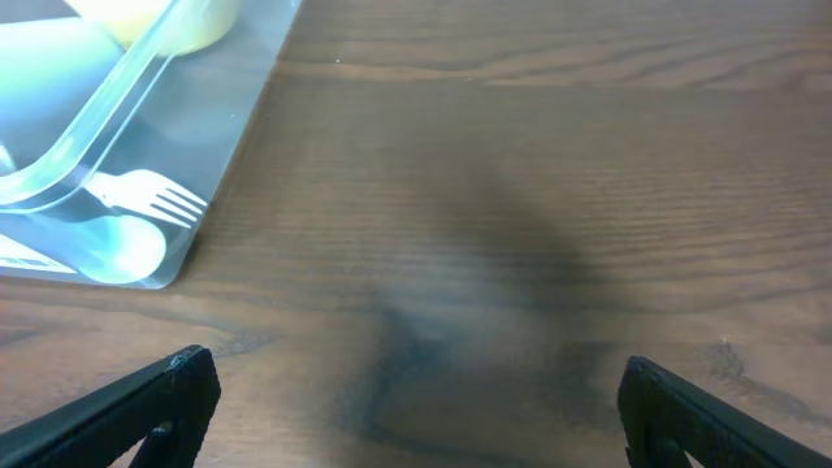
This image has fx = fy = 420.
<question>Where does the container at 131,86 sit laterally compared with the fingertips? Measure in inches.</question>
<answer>Left by 4.4 in.</answer>
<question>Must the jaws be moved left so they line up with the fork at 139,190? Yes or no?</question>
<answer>Yes.</answer>
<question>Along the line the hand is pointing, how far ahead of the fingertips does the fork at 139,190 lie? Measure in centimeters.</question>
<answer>10.1 cm.</answer>
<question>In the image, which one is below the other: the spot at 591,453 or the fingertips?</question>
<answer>The spot at 591,453.</answer>
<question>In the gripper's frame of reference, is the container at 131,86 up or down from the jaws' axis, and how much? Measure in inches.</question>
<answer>Up by 2.2 in.</answer>
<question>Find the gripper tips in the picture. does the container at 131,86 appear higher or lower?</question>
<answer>Higher.</answer>
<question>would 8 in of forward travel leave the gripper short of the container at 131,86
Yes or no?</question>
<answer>No.</answer>
